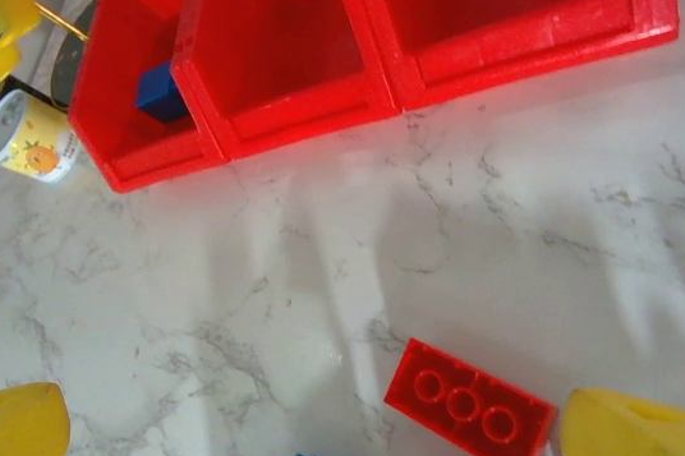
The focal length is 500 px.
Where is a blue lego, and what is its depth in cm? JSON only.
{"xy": [160, 98], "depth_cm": 39.0}
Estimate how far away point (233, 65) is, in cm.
32.7
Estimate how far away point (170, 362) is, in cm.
33.8
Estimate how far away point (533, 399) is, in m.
0.19
